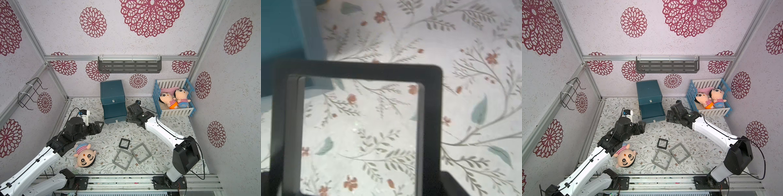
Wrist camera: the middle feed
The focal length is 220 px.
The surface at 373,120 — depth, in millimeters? 283 mm
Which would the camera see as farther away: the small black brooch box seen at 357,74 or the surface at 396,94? The surface at 396,94
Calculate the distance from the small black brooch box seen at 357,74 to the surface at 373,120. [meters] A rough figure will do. 0.19 m
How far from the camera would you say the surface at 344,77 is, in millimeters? 91 mm
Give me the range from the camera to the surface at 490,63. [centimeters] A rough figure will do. 28 cm
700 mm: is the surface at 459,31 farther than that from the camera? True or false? False
